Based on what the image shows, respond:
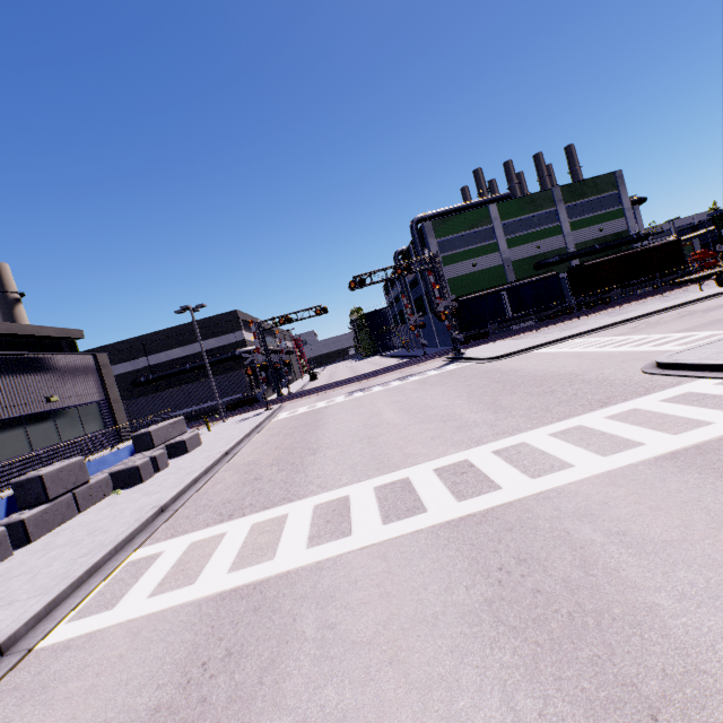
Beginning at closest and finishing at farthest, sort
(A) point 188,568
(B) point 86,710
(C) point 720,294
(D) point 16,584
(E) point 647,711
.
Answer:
1. (E) point 647,711
2. (B) point 86,710
3. (A) point 188,568
4. (D) point 16,584
5. (C) point 720,294

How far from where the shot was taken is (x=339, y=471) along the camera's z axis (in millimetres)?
9977

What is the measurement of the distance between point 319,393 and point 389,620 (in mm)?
29005

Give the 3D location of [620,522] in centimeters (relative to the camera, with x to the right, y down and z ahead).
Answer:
(339, 210, 473)

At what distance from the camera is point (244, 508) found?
916 cm

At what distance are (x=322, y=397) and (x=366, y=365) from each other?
31.9m

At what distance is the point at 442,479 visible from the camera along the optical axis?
7.59m

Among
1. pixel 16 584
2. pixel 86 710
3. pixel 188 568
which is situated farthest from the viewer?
pixel 16 584

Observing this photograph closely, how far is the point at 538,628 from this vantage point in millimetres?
3541

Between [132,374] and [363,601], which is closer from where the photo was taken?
[363,601]

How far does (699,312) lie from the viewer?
19.6 m

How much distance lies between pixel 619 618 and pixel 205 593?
566cm

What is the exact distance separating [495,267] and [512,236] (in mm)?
4158

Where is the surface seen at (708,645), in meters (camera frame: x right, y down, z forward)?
(2.84, 2.33, 2.96)

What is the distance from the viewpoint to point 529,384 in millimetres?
13945

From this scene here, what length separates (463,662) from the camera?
3.41m

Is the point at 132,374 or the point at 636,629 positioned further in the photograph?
the point at 132,374

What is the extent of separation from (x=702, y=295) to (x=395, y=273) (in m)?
21.4

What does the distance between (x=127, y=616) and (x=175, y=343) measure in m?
39.6

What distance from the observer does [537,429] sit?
8.91 m

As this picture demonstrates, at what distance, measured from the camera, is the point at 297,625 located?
452 cm

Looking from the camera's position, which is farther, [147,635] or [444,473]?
[444,473]

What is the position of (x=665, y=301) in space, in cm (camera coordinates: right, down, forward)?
(2628, -522, 3120)
